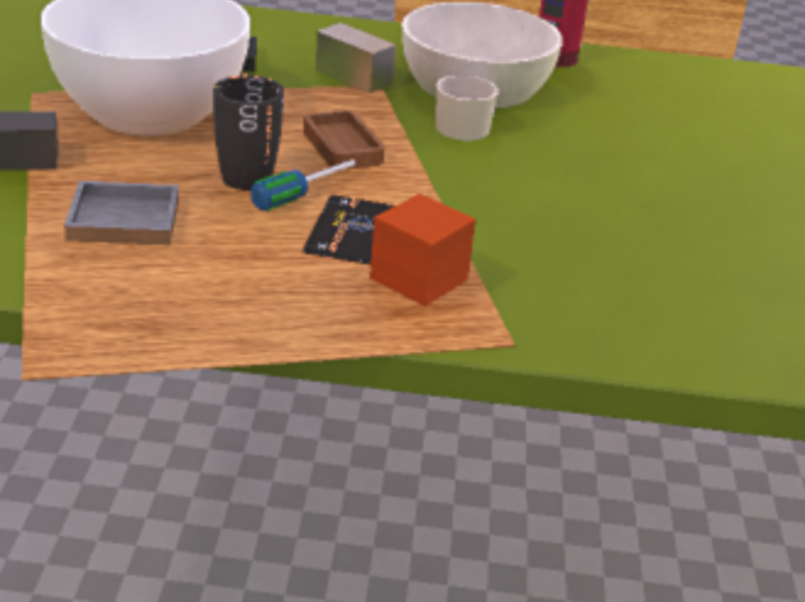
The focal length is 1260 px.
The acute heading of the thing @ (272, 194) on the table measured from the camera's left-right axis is 45°.
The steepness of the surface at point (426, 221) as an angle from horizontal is 0°.
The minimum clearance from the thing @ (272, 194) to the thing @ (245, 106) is 1.0 centimeters.
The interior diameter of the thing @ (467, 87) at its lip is 4.7 centimeters.
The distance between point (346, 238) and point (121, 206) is 16.0 centimeters.
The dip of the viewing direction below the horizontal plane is 33°.
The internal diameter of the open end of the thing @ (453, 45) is 13.4 centimeters.
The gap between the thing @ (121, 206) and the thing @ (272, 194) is 5.1 centimeters.
